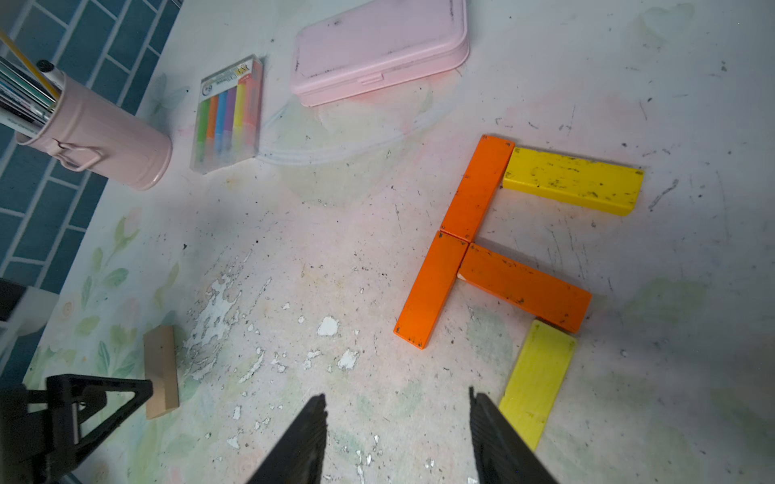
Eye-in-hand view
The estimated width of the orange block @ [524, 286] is 1.2in.
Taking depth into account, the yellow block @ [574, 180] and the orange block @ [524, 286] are 3.4in apart.
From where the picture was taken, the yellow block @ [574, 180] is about 8.2in away.
